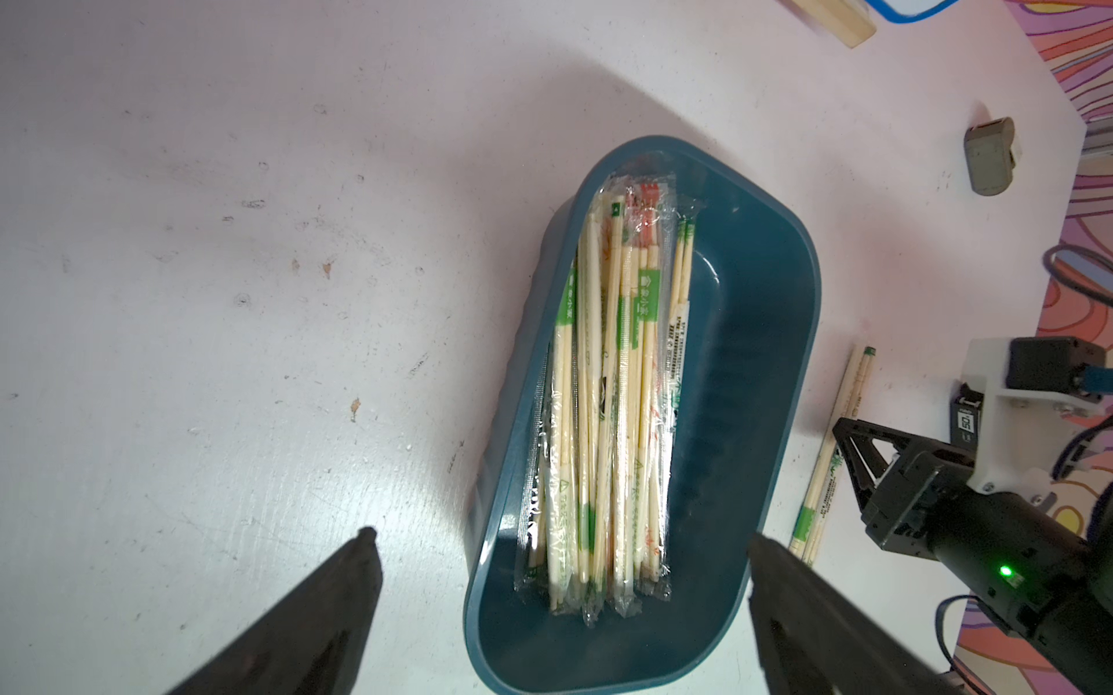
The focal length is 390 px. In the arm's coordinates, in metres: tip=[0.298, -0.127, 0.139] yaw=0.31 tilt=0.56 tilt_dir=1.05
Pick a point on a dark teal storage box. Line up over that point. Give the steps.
Dark teal storage box: pixel (755, 269)
Where the gripper would land: (457, 420)
Error right in the image ≈ 0.181 m
Error up in the image ≈ 0.077 m
Image right, in the arm's axes = (cos(yaw), sin(yaw)) = (cos(0.31), sin(0.31)) = (0.952, 0.305)
Image up, in the arm's axes = (-sin(yaw), cos(yaw)) = (-0.305, 0.952)
Move = error right × image right + error up × image up = 0.181 × (0.952, 0.305) + 0.077 × (-0.305, 0.952) = (0.149, 0.129) m
Goal = tip + move = (0.298, -0.127) + (0.149, 0.129) = (0.447, 0.002) m
Length of the move = √(0.149² + 0.129²) = 0.197 m
Lined up to begin with (within 0.02 m)? 0.197 ≥ 0.02, so no
